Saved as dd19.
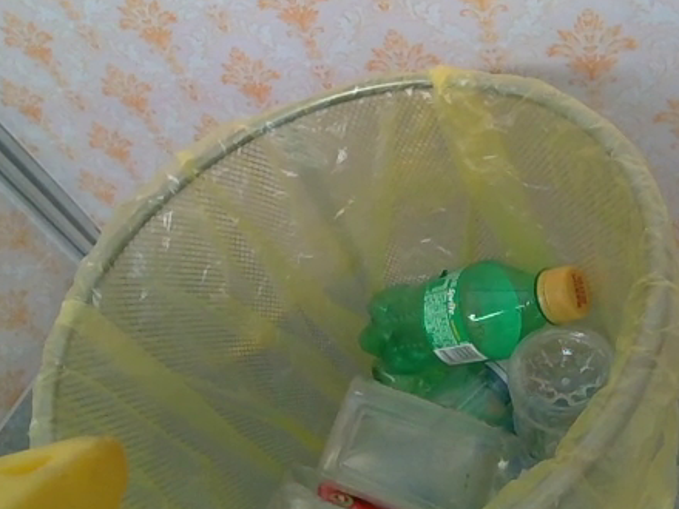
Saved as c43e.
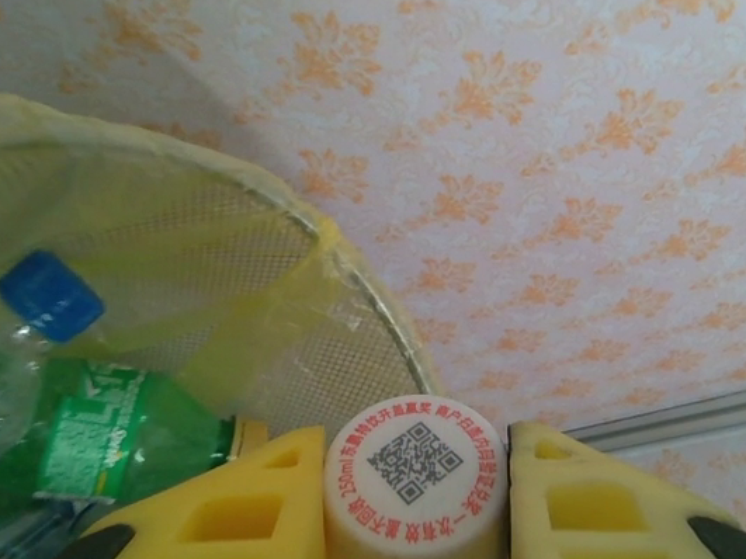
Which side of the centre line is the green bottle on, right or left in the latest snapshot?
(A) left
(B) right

A

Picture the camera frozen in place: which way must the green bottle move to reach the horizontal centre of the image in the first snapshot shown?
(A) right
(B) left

B

